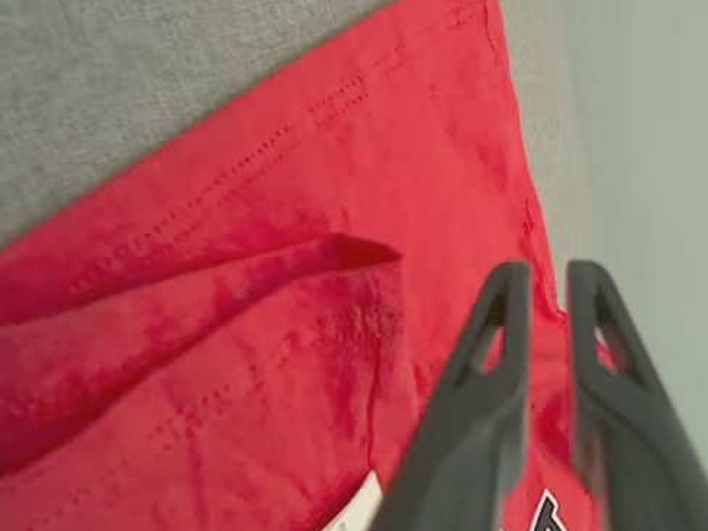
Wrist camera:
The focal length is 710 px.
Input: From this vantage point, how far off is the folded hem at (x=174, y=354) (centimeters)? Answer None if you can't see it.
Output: roughly 14.4 cm
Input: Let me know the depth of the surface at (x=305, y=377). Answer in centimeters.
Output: roughly 16.5 cm
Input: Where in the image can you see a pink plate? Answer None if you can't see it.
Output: None
